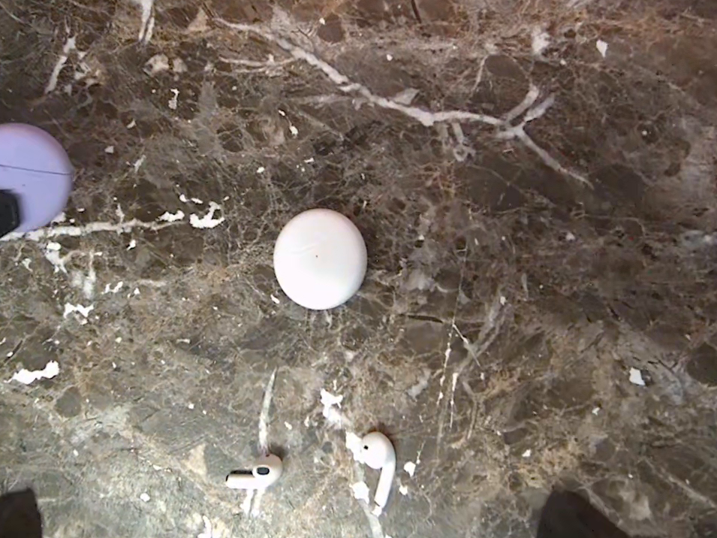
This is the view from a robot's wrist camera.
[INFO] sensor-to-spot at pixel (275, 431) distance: 27.6 cm.
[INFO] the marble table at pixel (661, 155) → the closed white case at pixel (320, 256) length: 17.8 cm.
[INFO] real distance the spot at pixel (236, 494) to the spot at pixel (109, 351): 10.6 cm.
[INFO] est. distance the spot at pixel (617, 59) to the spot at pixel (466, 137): 8.5 cm.
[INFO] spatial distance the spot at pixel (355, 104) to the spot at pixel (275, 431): 17.6 cm.
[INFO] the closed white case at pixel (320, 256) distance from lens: 26.2 cm.
